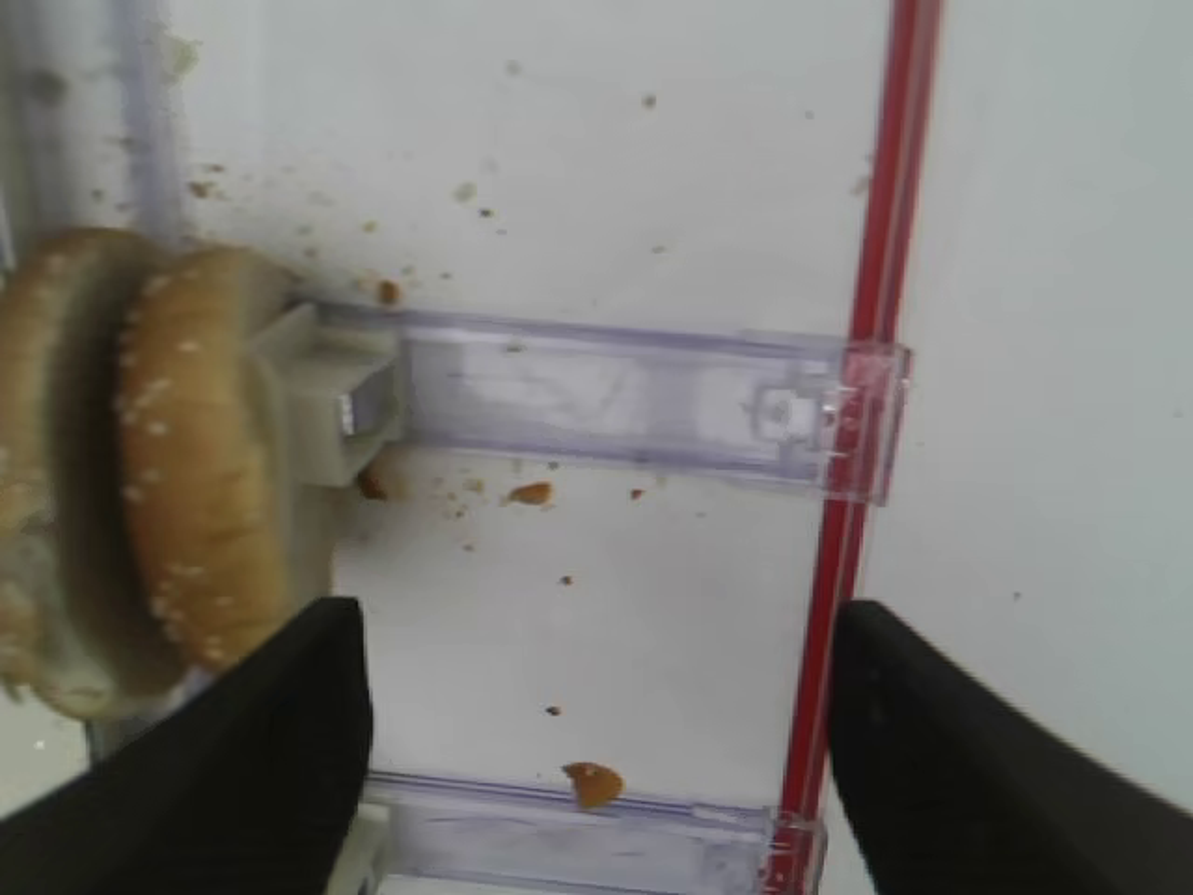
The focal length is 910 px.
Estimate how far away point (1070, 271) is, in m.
0.201
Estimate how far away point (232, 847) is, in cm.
8.1
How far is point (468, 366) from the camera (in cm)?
21.7
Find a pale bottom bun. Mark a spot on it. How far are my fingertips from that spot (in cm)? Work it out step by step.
Where the fingertips would meet: pixel (600, 671), depth ≈ 11.9 cm
Pale bottom bun: pixel (81, 638), depth ≈ 14.9 cm
Forward = object depth - fingertip depth = 14.9 - 11.9 = 3.0 cm
Right of the fingertips ≈ -8.4 cm
Down from the fingertips ≈ 0.3 cm
Straight-line distance = √(forward² + right² + down²) = √(3.0² + (-8.4)² + 0.3²) = 8.9 cm
